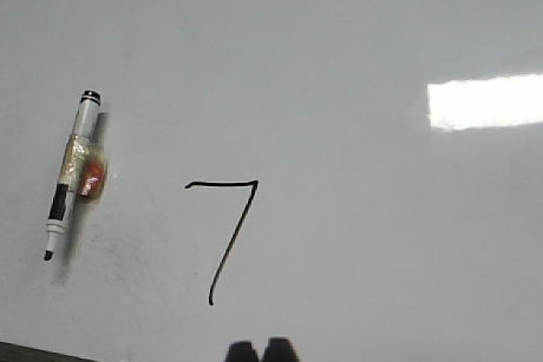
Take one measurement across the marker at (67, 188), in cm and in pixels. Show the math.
Physical size ≈ 13.4 cm
Edge pixels: (49, 259), (92, 91)
Size in the image = √((92 − 49)² + (259 − 91)²) = 173 px
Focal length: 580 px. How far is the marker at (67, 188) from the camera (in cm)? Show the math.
Distance = focal length × physical size ÷ size in the image = 580 × 13.4 ÷ 173 = 44.9 cm
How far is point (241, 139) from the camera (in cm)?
40.9
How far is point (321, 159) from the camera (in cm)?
37.8
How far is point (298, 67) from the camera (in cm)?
40.7
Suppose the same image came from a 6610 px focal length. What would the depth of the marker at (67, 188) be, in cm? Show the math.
Distance = focal length × physical size ÷ size in the image = 6610 × 13.4 ÷ 173 = 512.0 cm
